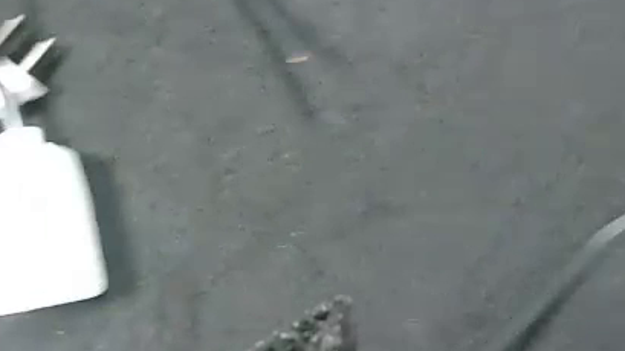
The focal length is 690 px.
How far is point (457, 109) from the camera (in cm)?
23.3
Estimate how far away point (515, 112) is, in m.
0.233
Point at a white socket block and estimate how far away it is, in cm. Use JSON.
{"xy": [25, 197], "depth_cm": 21.2}
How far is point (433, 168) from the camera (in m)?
0.232
